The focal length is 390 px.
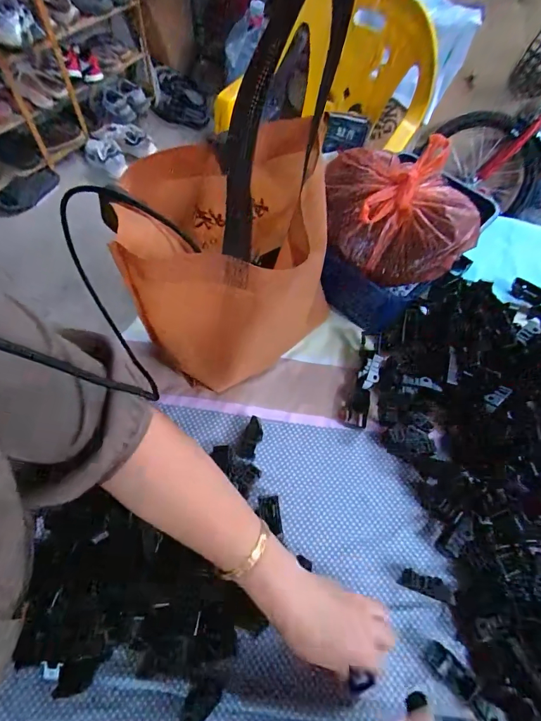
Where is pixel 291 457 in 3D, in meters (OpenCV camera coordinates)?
(0.025, 0.117, 0.471)

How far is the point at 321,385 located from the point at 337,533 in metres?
0.174

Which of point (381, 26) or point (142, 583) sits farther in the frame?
point (381, 26)

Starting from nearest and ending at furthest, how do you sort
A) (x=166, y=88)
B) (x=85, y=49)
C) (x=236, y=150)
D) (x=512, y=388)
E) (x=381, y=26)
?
(x=236, y=150), (x=512, y=388), (x=381, y=26), (x=85, y=49), (x=166, y=88)

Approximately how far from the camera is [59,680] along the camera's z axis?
1.153ft

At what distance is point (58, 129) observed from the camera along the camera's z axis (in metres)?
1.833

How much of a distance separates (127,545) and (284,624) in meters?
0.165

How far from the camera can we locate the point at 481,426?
0.452 meters

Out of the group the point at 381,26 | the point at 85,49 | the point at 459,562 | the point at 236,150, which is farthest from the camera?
the point at 85,49

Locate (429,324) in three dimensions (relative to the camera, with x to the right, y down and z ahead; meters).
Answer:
(0.211, -0.048, 0.519)

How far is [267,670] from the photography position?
36.2 centimetres

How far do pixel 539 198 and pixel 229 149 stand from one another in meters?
2.189

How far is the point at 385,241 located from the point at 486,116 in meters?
1.778

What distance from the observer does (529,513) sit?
417 millimetres

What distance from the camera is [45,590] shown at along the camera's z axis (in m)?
0.358

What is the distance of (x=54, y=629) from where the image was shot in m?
0.356

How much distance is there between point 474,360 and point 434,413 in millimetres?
82

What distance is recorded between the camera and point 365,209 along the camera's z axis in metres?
0.447

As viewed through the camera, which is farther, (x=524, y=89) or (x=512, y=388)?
(x=524, y=89)

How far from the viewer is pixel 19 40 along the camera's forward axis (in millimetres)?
1527

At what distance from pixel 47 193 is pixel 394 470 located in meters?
2.096

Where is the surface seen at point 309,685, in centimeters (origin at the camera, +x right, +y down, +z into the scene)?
(3.6, 29.8, 35.8)

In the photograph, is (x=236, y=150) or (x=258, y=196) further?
(x=258, y=196)
